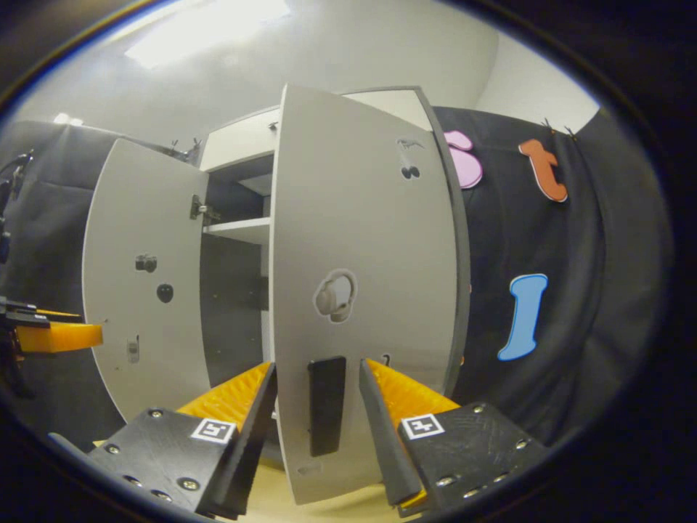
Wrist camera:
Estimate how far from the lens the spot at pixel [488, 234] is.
22.2 in
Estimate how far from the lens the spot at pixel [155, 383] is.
10.1 in
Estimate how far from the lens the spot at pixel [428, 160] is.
11.4 in
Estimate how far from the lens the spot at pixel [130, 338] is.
9.3 in
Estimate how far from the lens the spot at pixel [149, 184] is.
11.2 in
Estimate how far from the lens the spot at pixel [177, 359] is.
13.0 in
